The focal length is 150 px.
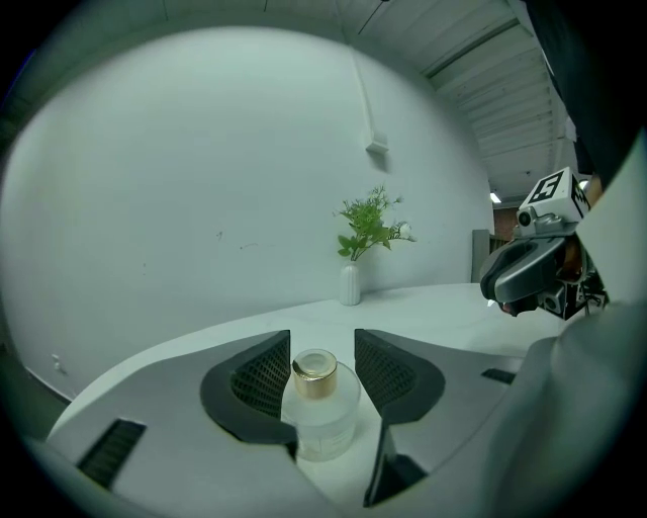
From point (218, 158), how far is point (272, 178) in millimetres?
179

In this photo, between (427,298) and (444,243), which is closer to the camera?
(427,298)

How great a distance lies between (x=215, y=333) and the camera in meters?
0.282

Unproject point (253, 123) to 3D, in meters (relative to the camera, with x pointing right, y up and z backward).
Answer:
(-0.233, 0.439, -0.375)

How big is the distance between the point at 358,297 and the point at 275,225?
12.99 inches

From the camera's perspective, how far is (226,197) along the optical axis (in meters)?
0.372

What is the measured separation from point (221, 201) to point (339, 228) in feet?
1.203

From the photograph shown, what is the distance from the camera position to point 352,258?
1.468ft

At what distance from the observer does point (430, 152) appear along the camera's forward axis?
705 millimetres

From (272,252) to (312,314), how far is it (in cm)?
20.8

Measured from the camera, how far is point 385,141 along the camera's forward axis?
514 millimetres

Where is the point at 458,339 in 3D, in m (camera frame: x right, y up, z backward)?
(0.273, -0.166, -0.230)

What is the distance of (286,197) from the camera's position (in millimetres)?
435

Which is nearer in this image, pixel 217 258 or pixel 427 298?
pixel 217 258

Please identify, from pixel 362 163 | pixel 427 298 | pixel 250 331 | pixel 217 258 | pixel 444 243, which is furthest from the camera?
pixel 444 243

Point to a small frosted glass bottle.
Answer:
(320, 407)

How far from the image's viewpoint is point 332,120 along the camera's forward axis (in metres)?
0.473

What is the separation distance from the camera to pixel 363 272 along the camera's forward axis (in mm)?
545
